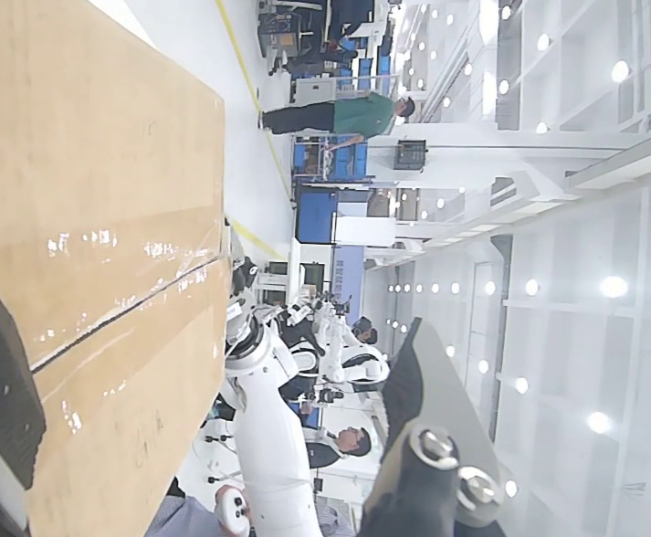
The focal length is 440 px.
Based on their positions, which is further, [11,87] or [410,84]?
[410,84]

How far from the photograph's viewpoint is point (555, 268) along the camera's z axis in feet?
19.516

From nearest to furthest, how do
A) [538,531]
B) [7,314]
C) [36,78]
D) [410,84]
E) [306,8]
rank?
1. [7,314]
2. [36,78]
3. [306,8]
4. [538,531]
5. [410,84]

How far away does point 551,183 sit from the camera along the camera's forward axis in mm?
5515

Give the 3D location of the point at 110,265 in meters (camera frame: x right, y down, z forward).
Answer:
(-0.082, -0.002, 0.158)

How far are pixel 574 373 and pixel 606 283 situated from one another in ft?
3.406

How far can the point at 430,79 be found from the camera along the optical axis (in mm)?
7502

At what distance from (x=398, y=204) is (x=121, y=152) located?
801.6 cm

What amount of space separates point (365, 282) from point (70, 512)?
25.215 feet

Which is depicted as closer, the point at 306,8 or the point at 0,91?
the point at 0,91

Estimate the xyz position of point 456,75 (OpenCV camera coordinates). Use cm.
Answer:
(189.1, -284.0, 727.1)

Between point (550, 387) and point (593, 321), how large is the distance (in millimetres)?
1026

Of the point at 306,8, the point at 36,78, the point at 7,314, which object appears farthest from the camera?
the point at 306,8

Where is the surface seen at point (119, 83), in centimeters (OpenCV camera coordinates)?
(-7.6, -7.1, 15.5)

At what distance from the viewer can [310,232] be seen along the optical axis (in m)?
7.590

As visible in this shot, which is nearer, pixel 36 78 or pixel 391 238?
pixel 36 78

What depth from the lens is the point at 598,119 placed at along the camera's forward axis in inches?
210.10

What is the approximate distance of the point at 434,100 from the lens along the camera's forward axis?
751.0cm

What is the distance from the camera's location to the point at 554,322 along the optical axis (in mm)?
5854

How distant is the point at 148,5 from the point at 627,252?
486.4 centimetres

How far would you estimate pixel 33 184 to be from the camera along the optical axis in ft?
0.359

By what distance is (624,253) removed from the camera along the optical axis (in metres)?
4.999

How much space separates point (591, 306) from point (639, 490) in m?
1.827
